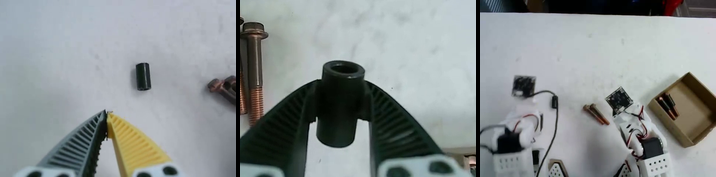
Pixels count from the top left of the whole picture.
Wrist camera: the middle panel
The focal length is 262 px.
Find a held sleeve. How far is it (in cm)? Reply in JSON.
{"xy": [339, 107], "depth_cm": 12.2}
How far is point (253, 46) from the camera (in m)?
0.195
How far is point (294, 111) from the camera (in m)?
0.108
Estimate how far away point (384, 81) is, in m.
0.229
